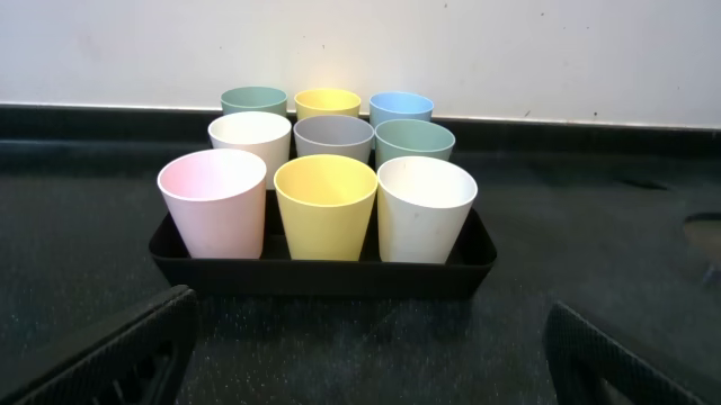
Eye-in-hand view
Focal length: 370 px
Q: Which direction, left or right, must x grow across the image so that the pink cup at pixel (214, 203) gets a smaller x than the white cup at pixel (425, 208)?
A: right
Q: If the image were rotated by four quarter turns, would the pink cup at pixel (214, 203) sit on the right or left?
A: left
